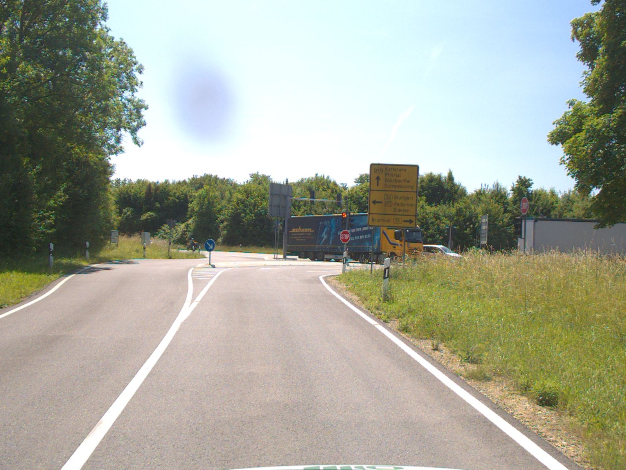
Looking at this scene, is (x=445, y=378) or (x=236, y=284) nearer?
(x=445, y=378)

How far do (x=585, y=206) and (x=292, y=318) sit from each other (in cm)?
1497

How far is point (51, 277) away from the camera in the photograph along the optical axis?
20804mm

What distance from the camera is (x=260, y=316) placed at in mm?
11531

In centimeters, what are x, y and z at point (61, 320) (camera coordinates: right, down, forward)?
(-428, 139, 1080)

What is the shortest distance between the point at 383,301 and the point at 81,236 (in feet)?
96.5

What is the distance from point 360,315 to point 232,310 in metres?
2.56

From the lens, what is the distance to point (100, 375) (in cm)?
664

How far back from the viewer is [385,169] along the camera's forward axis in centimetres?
2599

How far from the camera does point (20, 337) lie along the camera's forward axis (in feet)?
30.2

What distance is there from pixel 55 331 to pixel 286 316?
13.0 feet

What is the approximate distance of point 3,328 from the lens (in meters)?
10.1

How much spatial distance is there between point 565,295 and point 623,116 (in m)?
10.0

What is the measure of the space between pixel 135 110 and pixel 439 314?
1221 inches

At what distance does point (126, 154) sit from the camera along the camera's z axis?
3046 centimetres

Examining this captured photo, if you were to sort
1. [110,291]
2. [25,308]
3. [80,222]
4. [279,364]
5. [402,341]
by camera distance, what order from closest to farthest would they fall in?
[279,364]
[402,341]
[25,308]
[110,291]
[80,222]

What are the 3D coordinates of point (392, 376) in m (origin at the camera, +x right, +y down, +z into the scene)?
(0.86, 1.45, 6.79)

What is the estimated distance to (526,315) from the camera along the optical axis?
12.4 m

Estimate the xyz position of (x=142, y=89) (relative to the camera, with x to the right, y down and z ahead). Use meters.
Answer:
(-10.51, -8.56, 39.05)

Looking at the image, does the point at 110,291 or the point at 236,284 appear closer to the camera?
the point at 110,291

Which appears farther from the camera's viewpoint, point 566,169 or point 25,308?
point 566,169

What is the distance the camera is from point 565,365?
740 centimetres

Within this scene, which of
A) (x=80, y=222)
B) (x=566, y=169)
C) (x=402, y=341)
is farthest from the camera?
(x=80, y=222)
